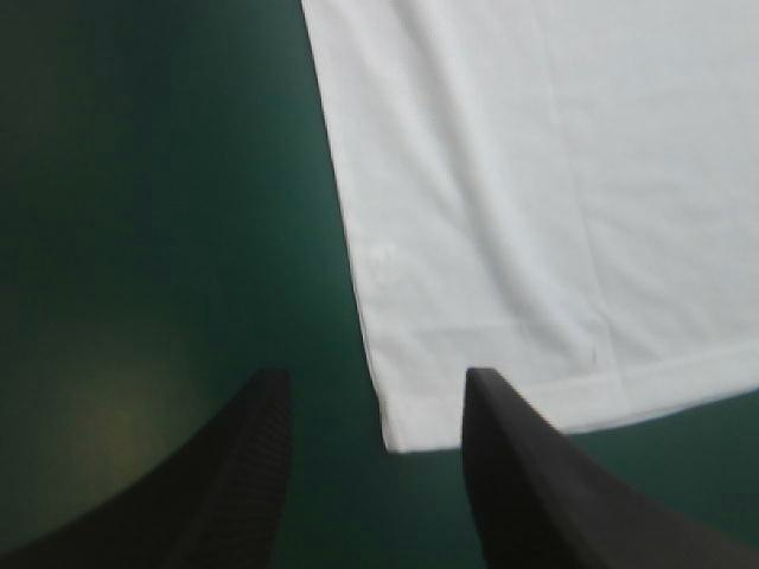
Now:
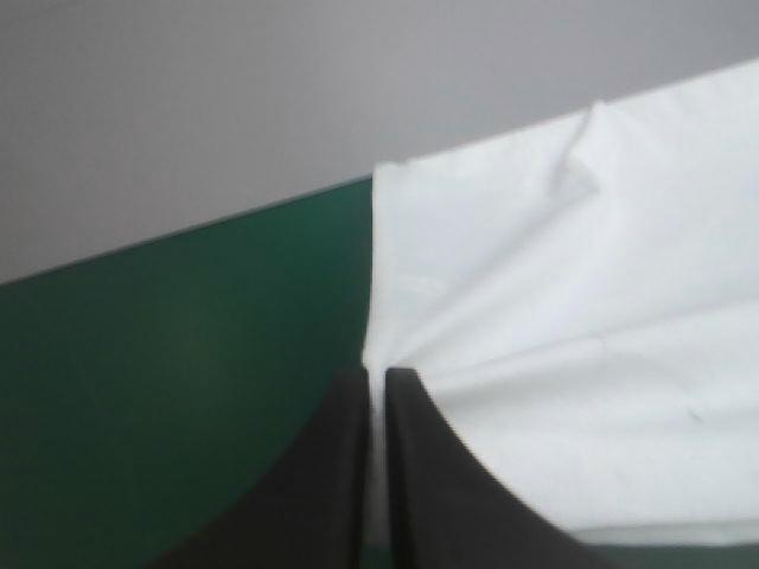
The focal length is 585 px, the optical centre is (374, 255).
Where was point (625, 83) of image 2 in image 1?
out of view
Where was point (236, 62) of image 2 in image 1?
out of view
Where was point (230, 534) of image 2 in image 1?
on the gripper
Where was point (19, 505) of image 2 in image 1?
out of view
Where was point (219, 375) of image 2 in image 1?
out of view
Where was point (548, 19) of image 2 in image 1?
out of view
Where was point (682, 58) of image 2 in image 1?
out of view
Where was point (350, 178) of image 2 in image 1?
out of view
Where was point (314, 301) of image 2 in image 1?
out of view
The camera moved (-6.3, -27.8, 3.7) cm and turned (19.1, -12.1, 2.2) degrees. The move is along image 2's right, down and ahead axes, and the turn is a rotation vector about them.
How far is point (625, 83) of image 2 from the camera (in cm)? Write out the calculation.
In image 1: out of view, so can't triangulate
Depth by eye: about 47.5 cm
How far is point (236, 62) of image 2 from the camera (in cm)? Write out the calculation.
In image 1: out of view, so can't triangulate
Depth by eye: about 56.5 cm
